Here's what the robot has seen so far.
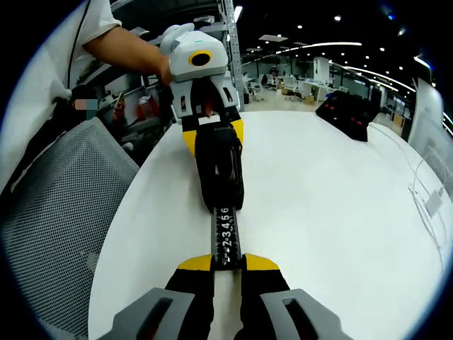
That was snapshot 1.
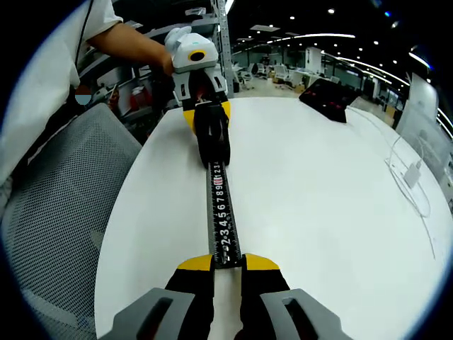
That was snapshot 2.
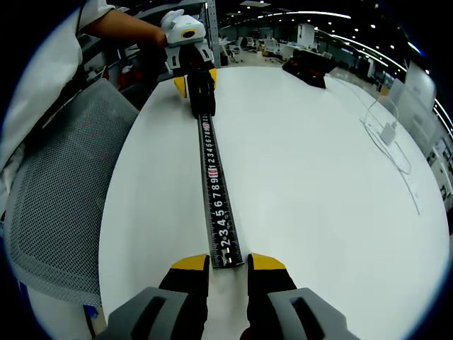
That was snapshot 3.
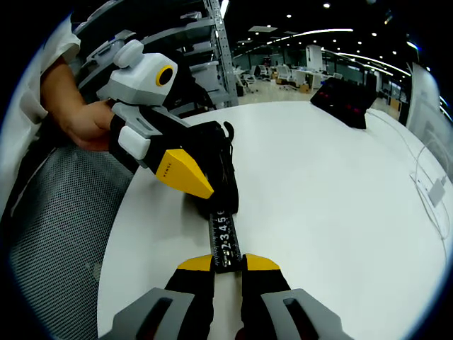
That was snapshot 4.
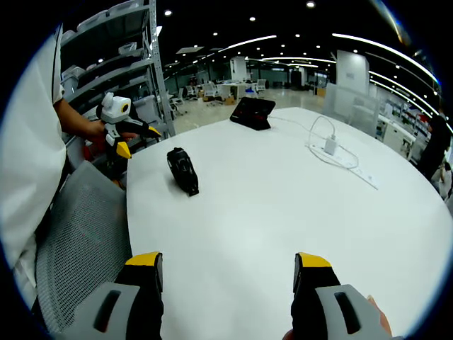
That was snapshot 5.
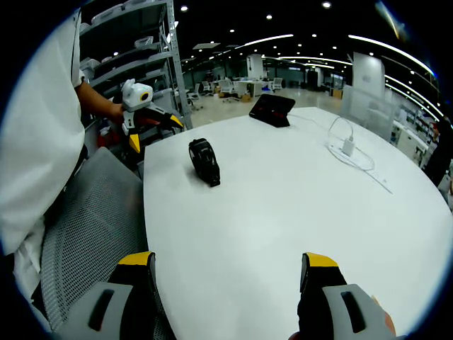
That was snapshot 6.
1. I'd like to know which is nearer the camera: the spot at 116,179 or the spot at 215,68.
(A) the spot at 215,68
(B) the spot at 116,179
B
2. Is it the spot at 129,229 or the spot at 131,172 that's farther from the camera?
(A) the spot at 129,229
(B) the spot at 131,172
B
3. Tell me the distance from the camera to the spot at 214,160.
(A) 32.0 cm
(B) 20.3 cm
A
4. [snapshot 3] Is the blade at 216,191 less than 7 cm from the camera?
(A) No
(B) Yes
A
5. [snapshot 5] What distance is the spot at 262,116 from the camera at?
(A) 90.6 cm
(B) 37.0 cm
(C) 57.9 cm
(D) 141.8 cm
C
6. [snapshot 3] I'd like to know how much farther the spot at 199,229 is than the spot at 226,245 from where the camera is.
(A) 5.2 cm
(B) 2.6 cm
B
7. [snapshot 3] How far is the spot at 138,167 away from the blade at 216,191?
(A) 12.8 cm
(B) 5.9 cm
A
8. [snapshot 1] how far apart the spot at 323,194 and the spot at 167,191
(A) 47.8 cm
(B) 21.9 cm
B
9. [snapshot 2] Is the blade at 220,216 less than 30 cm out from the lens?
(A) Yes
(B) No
A
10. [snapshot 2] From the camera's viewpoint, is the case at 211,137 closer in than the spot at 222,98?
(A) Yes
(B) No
A
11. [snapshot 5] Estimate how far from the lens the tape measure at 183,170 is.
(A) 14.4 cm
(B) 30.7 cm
B
